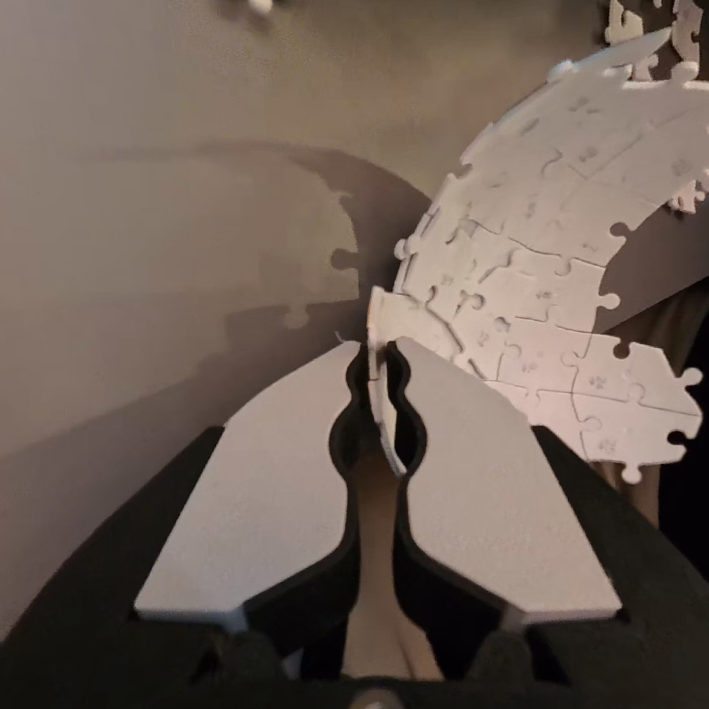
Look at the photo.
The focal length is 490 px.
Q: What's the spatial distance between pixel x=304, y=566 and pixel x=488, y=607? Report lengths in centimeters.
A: 2.5 centimeters
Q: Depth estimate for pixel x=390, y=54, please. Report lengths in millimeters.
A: 154 millimeters
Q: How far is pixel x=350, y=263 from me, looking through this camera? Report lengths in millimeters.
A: 150 millimeters
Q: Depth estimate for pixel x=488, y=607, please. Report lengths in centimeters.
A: 6.1 centimeters
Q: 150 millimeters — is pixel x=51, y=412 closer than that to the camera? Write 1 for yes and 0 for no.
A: 1
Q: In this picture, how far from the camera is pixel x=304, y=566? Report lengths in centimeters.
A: 6.7 centimeters
